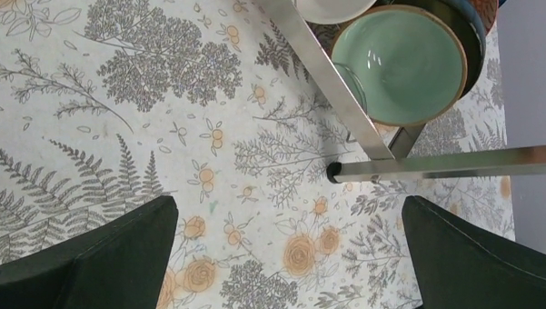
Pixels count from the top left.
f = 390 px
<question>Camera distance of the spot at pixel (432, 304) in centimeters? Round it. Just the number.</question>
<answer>12</answer>
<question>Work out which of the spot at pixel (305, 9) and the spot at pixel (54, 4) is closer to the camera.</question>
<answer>spot at pixel (54, 4)</answer>
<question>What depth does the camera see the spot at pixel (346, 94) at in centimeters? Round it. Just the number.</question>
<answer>33</answer>
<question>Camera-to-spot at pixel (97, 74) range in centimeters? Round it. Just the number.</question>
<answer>29</answer>
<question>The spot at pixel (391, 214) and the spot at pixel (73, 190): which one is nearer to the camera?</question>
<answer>spot at pixel (73, 190)</answer>
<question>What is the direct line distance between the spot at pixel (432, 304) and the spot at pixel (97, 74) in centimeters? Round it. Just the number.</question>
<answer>27</answer>
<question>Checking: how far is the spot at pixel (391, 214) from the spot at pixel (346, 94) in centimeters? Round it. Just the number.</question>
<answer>20</answer>
